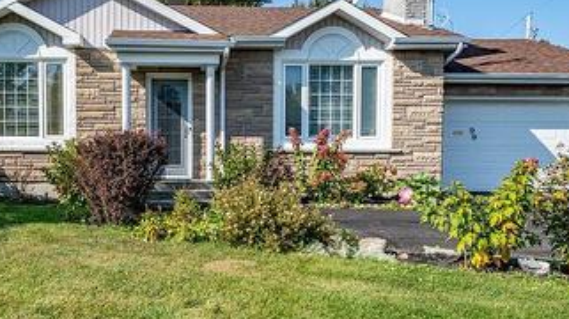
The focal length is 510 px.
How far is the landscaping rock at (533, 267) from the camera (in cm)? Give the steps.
Edge pixels: (517, 262), (550, 270)
Actual size ≈ 39.7 cm
Apparent size = √((550 - 517)² + (270 - 262)²) = 34 px
Depth = focal length × actual size / apparent size = 510 × 39.7 / 34 = 595.5 cm
